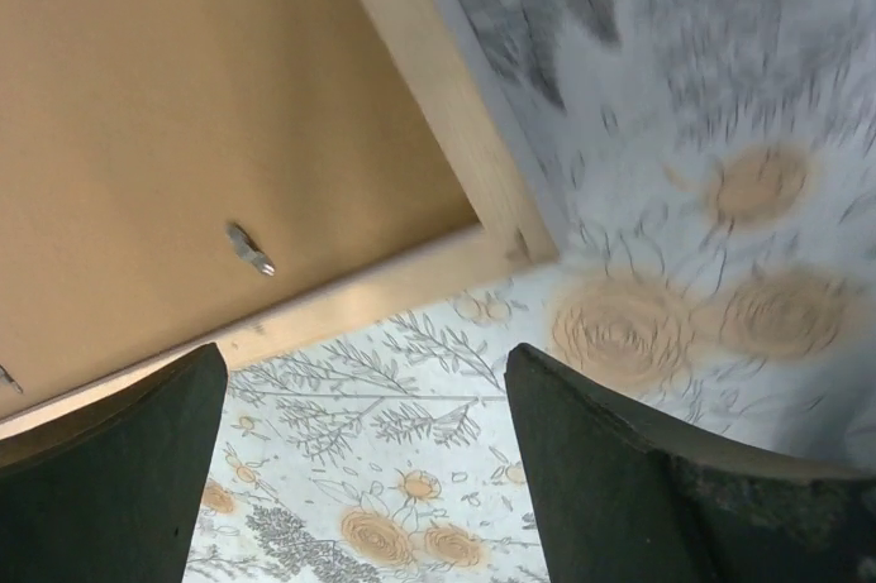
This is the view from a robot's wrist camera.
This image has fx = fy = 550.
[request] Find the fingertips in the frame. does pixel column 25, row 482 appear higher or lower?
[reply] lower
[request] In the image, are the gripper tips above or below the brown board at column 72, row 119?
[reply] below
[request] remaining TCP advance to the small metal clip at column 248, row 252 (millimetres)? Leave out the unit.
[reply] 62
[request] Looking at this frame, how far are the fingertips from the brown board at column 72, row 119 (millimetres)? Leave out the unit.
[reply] 155
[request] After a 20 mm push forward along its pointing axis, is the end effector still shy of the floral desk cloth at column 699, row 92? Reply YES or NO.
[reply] YES
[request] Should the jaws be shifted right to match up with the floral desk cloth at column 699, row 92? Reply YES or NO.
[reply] YES
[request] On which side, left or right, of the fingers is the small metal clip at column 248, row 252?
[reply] left
